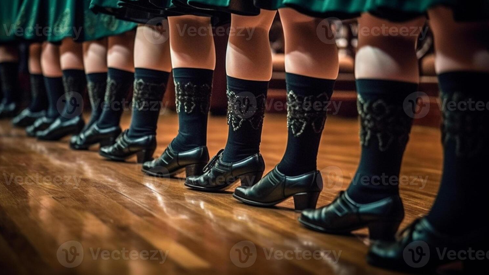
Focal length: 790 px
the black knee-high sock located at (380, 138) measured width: 10cm
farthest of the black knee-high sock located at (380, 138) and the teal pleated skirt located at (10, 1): the teal pleated skirt
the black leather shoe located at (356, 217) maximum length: 22cm
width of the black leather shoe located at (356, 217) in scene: 8cm
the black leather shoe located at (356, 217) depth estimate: 168cm
